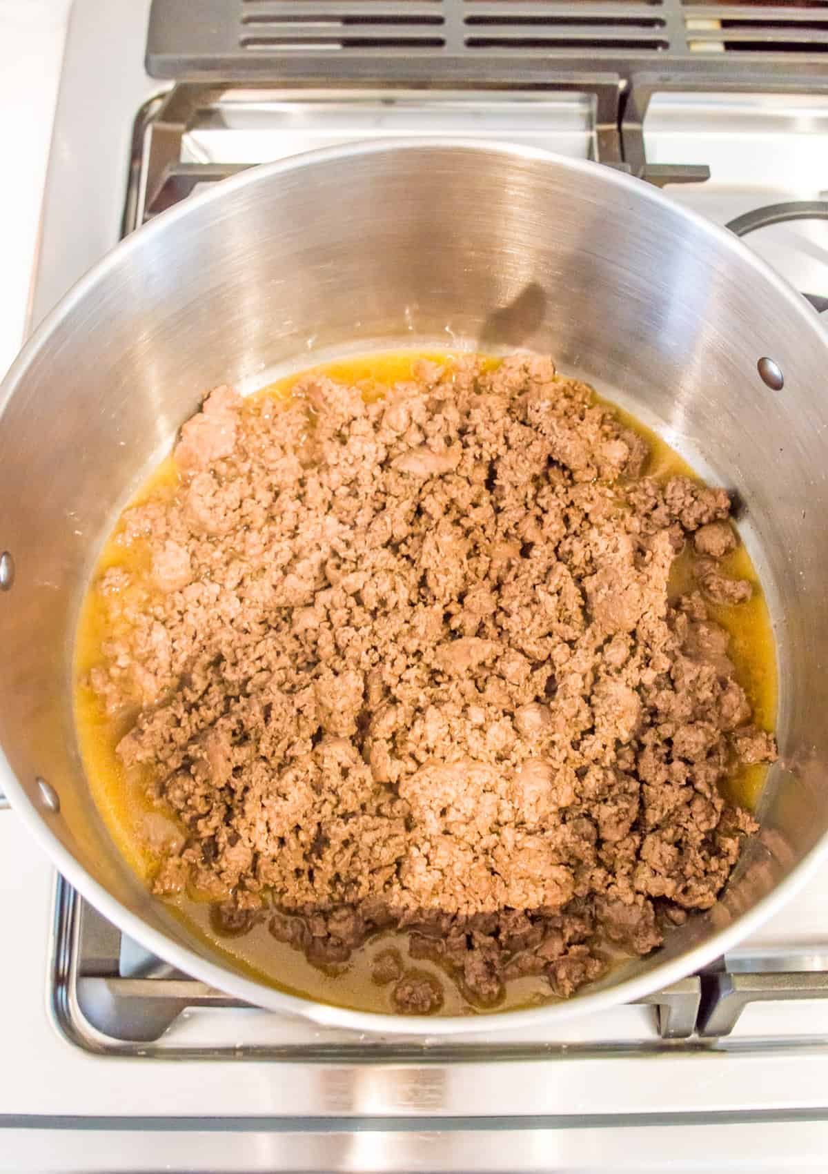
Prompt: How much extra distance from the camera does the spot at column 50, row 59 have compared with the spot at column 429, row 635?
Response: Approximately 0.08 meters.

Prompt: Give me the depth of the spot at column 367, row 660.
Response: Approximately 0.50 meters.

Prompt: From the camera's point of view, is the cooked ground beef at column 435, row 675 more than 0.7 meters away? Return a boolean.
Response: False

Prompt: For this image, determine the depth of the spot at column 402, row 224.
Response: Approximately 0.52 meters.

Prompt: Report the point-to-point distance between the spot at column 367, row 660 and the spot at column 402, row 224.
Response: Approximately 0.16 meters.

